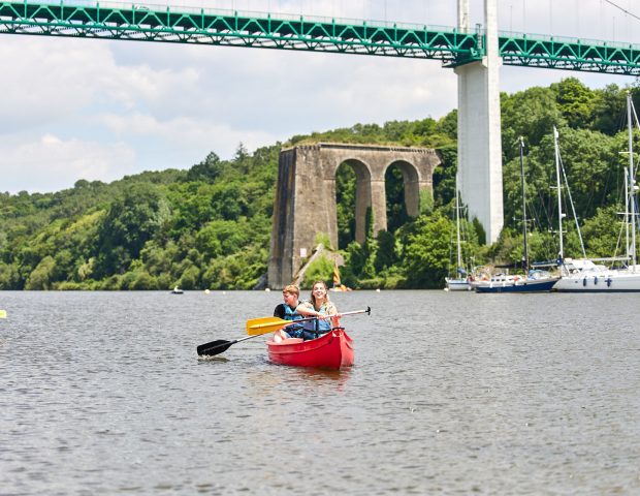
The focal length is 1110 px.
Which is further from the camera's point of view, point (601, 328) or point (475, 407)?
point (601, 328)

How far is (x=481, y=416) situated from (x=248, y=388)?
548 centimetres

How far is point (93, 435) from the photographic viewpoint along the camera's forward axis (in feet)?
49.3

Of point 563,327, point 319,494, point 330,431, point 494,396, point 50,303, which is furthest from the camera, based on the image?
point 50,303

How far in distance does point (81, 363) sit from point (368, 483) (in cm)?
1514

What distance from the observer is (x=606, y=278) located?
64500mm

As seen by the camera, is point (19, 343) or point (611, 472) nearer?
point (611, 472)

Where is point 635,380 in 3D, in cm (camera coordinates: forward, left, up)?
(2009, -569, -239)

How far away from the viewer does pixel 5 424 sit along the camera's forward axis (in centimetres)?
1598

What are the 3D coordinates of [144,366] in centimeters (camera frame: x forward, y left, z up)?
(2491, 393, -264)

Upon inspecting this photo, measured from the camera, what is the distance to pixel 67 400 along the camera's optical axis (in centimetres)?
1875

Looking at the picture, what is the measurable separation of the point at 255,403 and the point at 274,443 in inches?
151

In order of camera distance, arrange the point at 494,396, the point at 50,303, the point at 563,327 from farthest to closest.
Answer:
1. the point at 50,303
2. the point at 563,327
3. the point at 494,396

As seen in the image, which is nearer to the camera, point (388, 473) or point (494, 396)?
point (388, 473)

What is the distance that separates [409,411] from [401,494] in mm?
5384

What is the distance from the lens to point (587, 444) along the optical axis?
13.8 meters

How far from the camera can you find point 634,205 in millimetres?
66375

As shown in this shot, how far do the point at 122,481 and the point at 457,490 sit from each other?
365cm

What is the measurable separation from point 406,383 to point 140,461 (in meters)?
8.15

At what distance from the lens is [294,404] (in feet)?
58.0

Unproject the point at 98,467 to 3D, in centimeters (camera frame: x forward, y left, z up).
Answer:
(1293, 257, -254)

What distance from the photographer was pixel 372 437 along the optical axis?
1456cm

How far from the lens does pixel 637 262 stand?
68.8 meters
